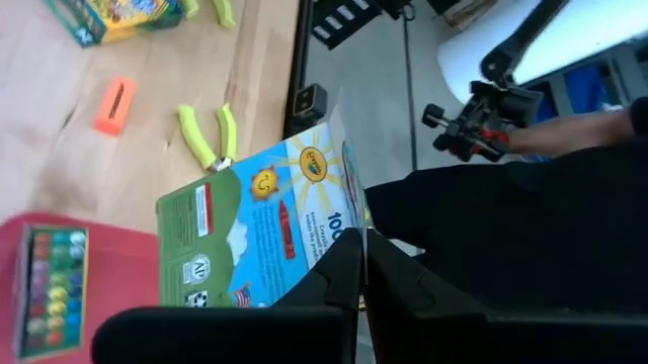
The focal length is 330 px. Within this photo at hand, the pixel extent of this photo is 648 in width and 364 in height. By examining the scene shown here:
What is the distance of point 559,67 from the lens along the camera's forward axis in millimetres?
2897

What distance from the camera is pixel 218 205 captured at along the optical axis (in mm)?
150

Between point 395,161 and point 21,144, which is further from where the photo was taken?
point 395,161

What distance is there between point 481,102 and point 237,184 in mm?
755

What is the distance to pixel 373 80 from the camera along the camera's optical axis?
2.347 metres

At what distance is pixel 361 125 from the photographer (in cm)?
211.0

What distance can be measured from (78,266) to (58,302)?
0.071 feet

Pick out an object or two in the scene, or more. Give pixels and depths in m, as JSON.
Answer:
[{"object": "crayon box", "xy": [269, 228], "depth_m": 0.135}]

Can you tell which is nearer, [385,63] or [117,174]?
[117,174]

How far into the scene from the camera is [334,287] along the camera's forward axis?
65 mm

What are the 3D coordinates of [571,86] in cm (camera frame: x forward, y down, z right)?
(315.6, -96.5, 237.9)

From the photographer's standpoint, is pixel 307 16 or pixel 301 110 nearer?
pixel 301 110

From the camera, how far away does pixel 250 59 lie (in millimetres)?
469

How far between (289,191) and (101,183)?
0.258 meters

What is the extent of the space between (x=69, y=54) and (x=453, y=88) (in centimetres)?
349.3

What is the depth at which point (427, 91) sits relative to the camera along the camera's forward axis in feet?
9.686

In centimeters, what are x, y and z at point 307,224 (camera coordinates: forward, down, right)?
(12.7, 1.5, -0.8)

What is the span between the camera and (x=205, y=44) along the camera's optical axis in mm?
421
